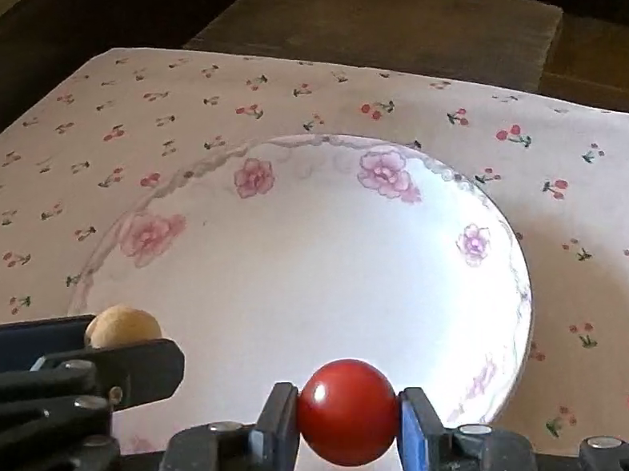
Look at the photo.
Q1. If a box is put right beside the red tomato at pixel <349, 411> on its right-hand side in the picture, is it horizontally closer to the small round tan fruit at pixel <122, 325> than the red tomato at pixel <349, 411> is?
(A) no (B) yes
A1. (A)

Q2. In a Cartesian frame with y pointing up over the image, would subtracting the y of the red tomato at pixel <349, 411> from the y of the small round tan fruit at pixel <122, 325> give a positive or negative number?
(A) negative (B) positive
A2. (B)

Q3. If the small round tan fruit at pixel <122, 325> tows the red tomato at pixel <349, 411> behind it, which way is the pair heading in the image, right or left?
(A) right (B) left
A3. (B)

